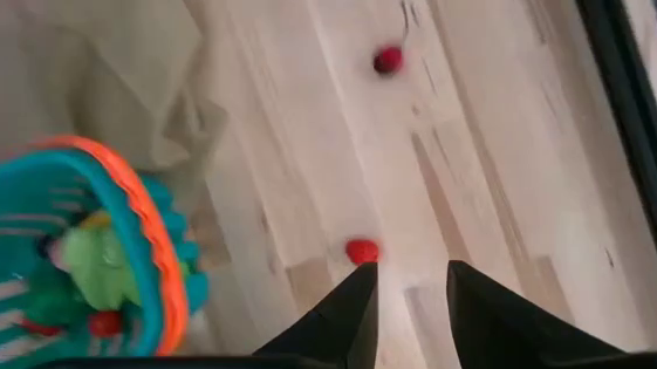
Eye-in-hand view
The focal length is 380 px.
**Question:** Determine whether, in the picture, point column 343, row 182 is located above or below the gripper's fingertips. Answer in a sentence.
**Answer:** Point column 343, row 182 appears above the gripper's fingertips in the picture.

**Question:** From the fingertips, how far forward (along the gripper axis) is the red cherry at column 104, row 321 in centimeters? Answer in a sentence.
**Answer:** To be level with the red cherry at column 104, row 321, the gripper must still advance 17.0 cm.

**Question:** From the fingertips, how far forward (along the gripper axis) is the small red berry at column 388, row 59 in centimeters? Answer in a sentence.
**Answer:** To be level with the small red berry at column 388, row 59, the gripper must still advance 21.0 cm.

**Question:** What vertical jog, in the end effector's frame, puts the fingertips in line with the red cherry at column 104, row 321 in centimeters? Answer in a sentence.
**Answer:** In the wrist camera image, the vertical offset of the red cherry at column 104, row 321 from the gripper's pointing line is 14.4 cm down.

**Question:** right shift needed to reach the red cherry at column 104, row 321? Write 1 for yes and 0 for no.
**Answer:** 0

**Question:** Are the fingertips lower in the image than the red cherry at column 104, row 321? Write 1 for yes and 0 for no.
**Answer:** 0.

